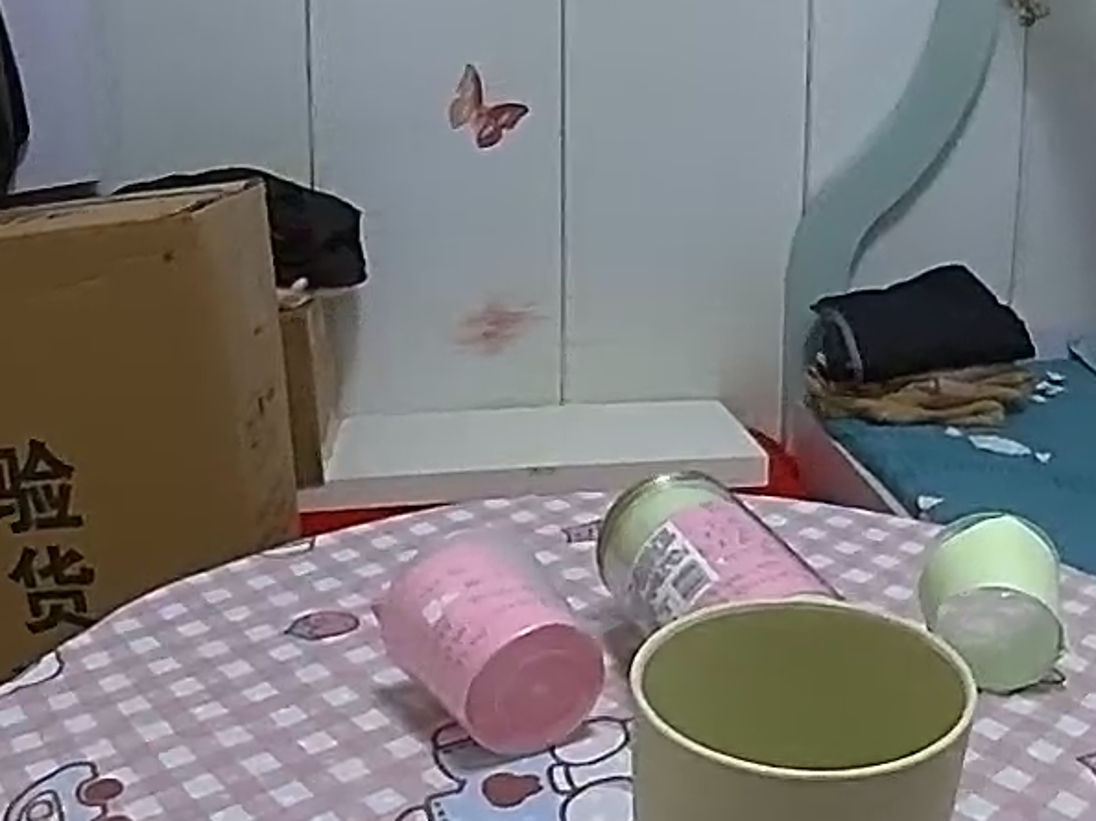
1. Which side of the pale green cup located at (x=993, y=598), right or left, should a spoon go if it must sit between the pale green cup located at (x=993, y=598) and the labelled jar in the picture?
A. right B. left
B
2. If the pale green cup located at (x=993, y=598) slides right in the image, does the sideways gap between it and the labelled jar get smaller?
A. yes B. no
B
